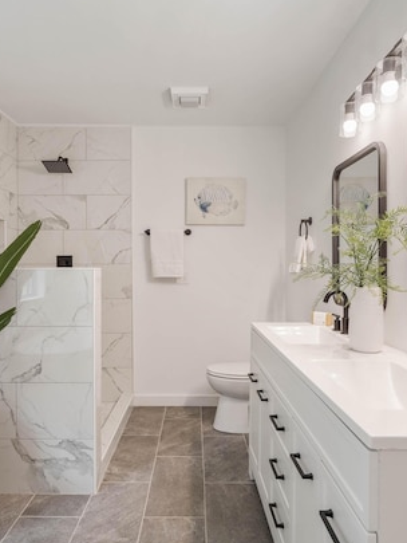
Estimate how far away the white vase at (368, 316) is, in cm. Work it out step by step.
Edge pixels: (366, 286), (366, 353)
Physical size ≈ 25.7 cm
Size in pixels = 353 - 286 = 67 px
Focal length ≈ 390 px
Depth = focal length * physical size / size in pixels = 390 * 25.7 / 67 = 149.6 cm
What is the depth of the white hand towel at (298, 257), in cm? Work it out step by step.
Edge pixels: (304, 237), (295, 273)
Physical size ≈ 25.2 cm
Size in pixels = sqrt((304 - 295)^2 + (273 - 237)^2) = 37 px
Depth = focal length * physical size / size in pixels = 390 * 25.2 / 37 = 265.6 cm
